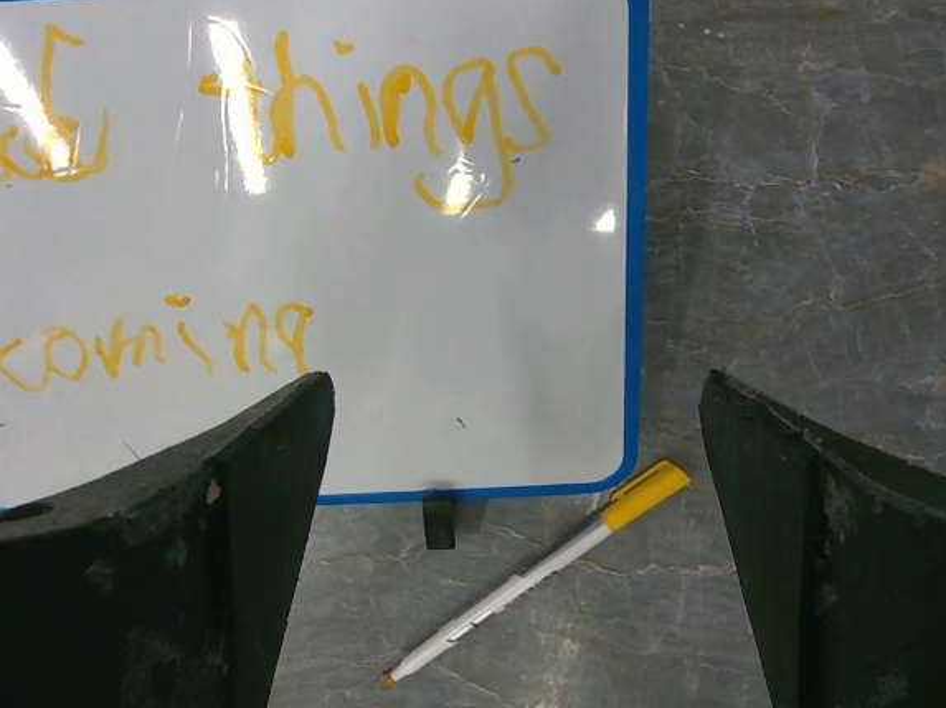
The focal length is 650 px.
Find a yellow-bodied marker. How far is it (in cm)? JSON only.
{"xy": [662, 481], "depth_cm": 29.8}
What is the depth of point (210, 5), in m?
0.185
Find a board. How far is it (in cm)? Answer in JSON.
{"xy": [360, 167], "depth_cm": 20.9}
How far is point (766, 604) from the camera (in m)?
0.113
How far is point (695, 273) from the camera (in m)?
0.317
